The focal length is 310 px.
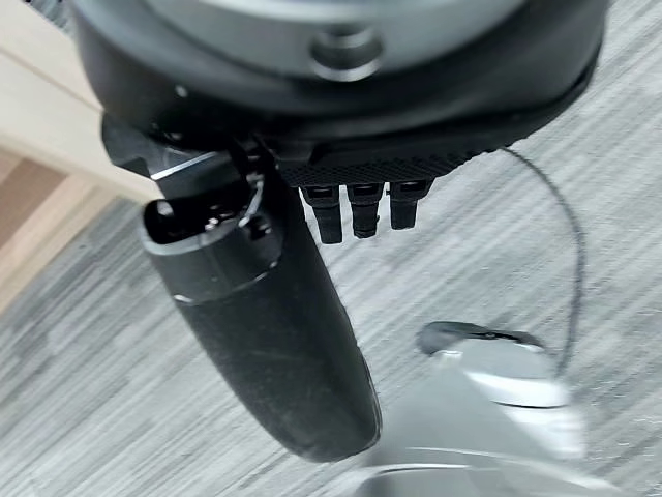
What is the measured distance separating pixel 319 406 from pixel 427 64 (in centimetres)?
8.5

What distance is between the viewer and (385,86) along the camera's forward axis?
4.9cm

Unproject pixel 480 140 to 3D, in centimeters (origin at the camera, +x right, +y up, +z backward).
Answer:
(3.0, 2.4, -6.2)

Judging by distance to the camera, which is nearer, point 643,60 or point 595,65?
point 595,65

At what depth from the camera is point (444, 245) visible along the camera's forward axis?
1.841 ft

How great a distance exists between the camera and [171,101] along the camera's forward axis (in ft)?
0.169

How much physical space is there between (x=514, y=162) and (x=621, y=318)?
30.1cm

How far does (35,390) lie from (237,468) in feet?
1.943

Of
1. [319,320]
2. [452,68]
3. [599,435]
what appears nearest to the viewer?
[452,68]

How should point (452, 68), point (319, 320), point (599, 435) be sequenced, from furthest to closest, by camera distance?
1. point (599, 435)
2. point (319, 320)
3. point (452, 68)

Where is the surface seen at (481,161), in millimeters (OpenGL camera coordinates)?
(279, 178, -565)

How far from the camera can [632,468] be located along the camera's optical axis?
0.444m

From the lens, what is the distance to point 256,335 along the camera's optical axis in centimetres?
7.5

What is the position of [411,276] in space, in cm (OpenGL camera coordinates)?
(15.2, -3.3, -56.9)

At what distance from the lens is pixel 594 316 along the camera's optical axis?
486mm

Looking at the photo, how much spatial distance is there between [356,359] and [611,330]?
1.905ft

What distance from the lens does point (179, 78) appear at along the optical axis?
1.85 inches

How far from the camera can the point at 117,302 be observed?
750 millimetres

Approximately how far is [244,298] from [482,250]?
55.4 centimetres

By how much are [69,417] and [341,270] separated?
0.758m

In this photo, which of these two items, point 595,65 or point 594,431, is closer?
point 595,65

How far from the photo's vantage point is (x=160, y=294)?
2.364ft

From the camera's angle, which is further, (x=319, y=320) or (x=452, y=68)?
(x=319, y=320)
